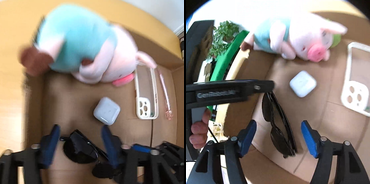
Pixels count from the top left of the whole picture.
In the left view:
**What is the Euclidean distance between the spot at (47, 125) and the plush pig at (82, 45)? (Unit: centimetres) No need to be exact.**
14 centimetres

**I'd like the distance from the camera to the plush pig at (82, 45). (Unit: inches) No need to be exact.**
4 inches

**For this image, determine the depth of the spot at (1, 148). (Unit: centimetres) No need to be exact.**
12 centimetres

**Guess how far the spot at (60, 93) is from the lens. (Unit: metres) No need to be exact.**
0.18 metres

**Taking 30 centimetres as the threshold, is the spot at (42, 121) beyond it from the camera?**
No

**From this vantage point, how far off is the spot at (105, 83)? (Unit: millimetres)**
206 millimetres

